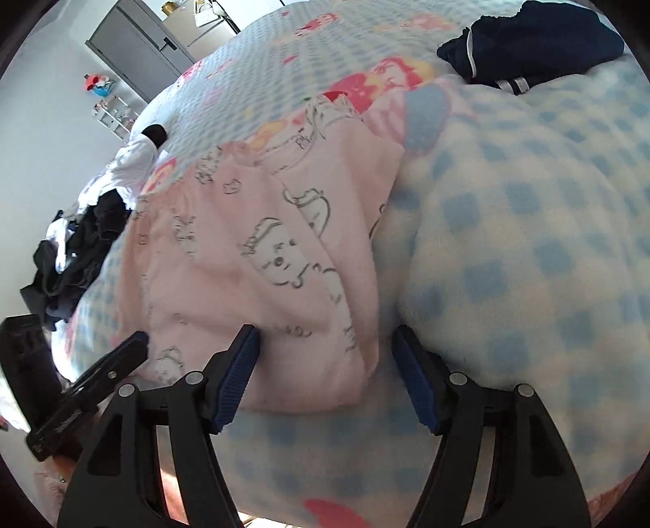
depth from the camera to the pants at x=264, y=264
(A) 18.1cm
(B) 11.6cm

B

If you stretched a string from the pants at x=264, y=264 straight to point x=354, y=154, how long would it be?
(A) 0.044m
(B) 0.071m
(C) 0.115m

B

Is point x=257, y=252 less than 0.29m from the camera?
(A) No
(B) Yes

B

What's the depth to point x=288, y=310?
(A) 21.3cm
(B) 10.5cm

B

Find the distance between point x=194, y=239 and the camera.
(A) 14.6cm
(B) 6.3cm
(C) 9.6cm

A

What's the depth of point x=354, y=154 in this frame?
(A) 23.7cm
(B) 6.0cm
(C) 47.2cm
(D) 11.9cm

D

